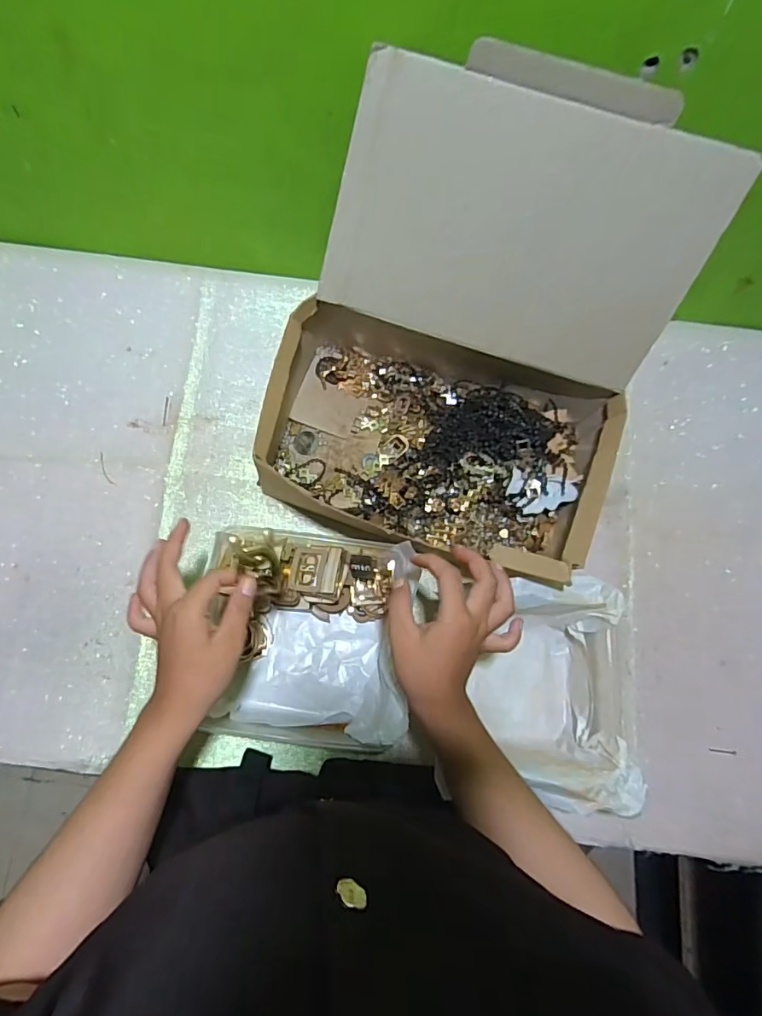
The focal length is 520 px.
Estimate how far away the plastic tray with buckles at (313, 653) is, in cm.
51.8
